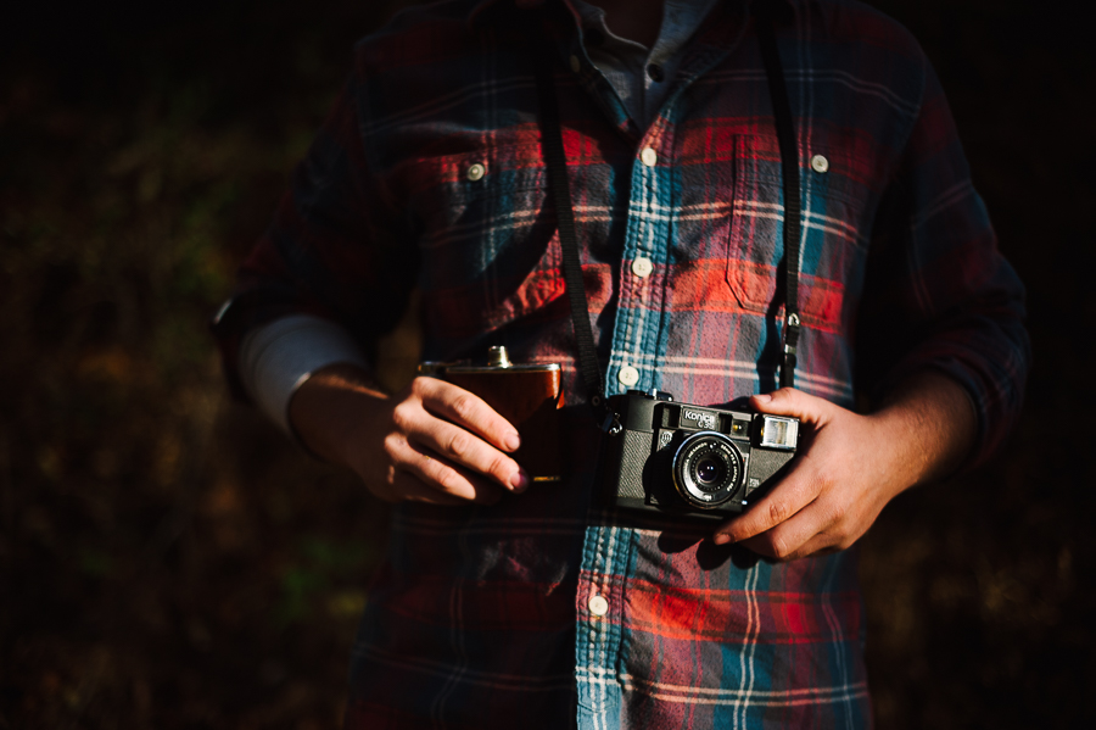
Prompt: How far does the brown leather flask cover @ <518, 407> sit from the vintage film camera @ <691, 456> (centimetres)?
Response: 11.6 centimetres

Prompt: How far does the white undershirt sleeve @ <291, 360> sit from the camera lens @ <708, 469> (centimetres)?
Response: 34.2 centimetres

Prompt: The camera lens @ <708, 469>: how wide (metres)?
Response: 0.048 metres

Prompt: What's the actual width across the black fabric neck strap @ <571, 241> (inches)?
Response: 0.4 inches

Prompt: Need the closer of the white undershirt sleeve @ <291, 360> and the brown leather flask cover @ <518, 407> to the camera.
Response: the brown leather flask cover

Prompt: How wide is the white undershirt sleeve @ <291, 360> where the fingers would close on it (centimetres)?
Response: 9.4 centimetres

